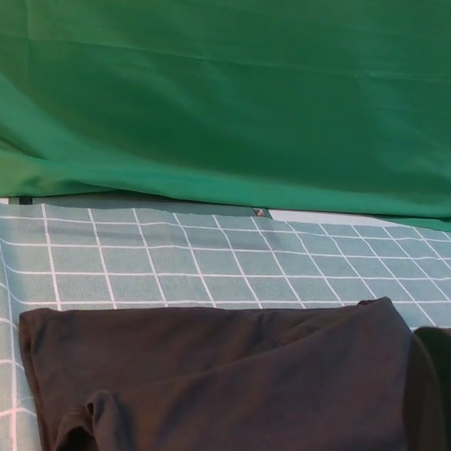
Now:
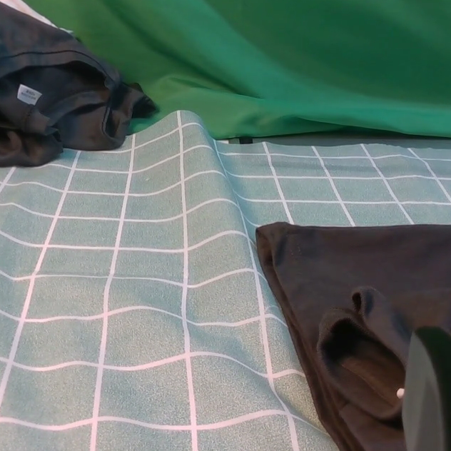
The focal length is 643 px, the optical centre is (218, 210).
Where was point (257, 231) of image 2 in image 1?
[21, 316]
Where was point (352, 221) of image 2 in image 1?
[112, 295]
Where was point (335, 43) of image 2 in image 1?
[115, 113]
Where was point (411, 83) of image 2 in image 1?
[182, 152]
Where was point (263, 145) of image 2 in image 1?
[42, 208]
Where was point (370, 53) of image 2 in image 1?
[146, 124]
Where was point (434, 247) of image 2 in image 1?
[174, 327]
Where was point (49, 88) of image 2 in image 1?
out of view
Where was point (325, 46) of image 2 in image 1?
[107, 115]
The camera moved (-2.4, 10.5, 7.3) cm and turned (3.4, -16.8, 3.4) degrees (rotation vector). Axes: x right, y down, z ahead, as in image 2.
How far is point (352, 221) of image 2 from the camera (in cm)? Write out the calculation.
In image 1: (112, 295)
Lens distortion: small
Corrected for the turn = (112, 295) rotated by (-3.4, 16.8, -3.4) degrees = (308, 335)
Disparity in y = 335 - 221 = 114 px
Pixels from centre = 335 - 210 = 125 px
Depth = (focal length * move down - pixels from centre * move ahead) / disparity = (643 * 10.5 - 125 * 7.3) / 114 = (6751.5 - 912.5) / 114 = 5839 / 114 = 51.2 cm
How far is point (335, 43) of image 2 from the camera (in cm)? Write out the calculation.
In image 1: (115, 113)
Lens distortion: small
Corrected for the turn = (115, 113) rotated by (-3.4, 16.8, -3.4) degrees = (301, 153)
Disparity in y = 153 - 43 = 110 px
Pixels from centre = 153 - 210 = -57 px
Depth = (focal length * move down - pixels from centre * move ahead) / disparity = (643 * 10.5 - (-57) * 7.3) / 110 = (6751.5 - (-416.1)) / 110 = 7167.6 / 110 = 65.2 cm
